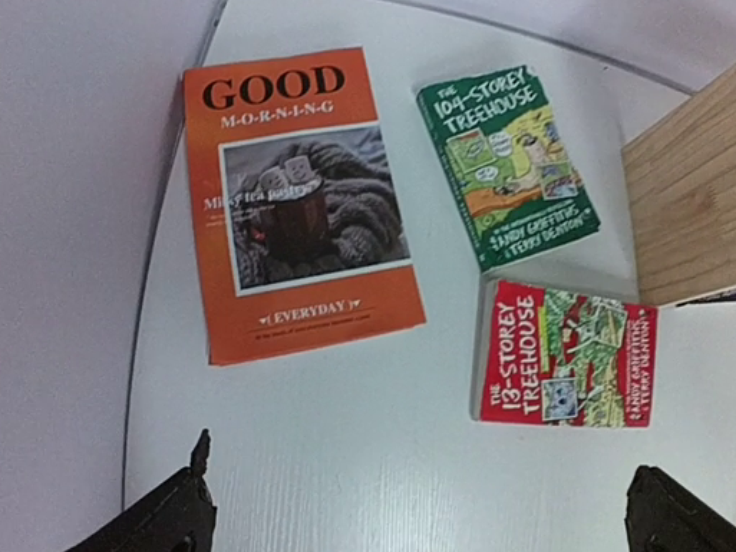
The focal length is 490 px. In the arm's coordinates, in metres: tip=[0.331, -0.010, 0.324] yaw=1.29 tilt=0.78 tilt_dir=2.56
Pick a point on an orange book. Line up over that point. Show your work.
Orange book: pixel (304, 263)
Spot straight below the gripper: (315, 420)
Offset right in the picture ≈ -0.017 m
Offset up in the picture ≈ 0.126 m
Picture right, in the arm's axes = (cos(yaw), sin(yaw)) = (cos(1.29), sin(1.29)) = (0.277, 0.961)
Picture up, in the arm's axes = (-sin(yaw), cos(yaw)) = (-0.961, 0.277)
Move = offset right × picture right + offset up × picture up = -0.017 × (0.277, 0.961) + 0.126 × (-0.961, 0.277) = (-0.126, 0.019) m
Goal = tip + move = (0.331, -0.010) + (-0.126, 0.019) = (0.205, 0.009) m
Distance to move = √((-0.126)² + 0.019²) = 0.127 m
Already lined up (within 0.02 m)? 0.127 ≥ 0.02, so no
